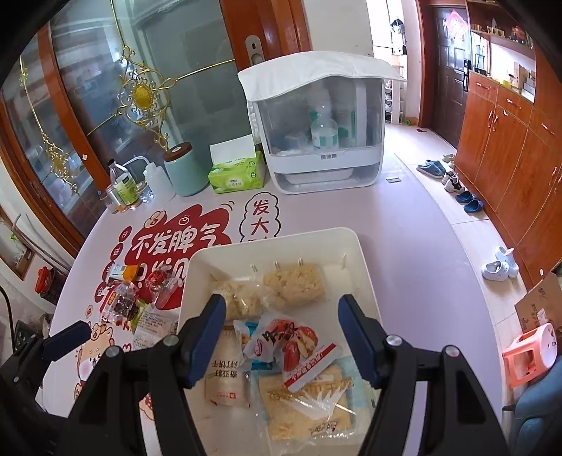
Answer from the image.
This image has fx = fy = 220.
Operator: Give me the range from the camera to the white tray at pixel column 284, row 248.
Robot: 31.2 centimeters
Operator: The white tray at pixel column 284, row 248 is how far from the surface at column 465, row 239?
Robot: 147.8 centimeters
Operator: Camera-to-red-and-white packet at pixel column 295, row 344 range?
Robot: 23.2 centimeters
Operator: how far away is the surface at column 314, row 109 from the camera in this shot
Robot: 34.3 centimeters
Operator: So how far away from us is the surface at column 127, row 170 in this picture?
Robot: 55.6 centimeters
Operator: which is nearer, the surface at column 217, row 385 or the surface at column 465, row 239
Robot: the surface at column 217, row 385
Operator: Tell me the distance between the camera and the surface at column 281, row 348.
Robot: 23.2 centimeters
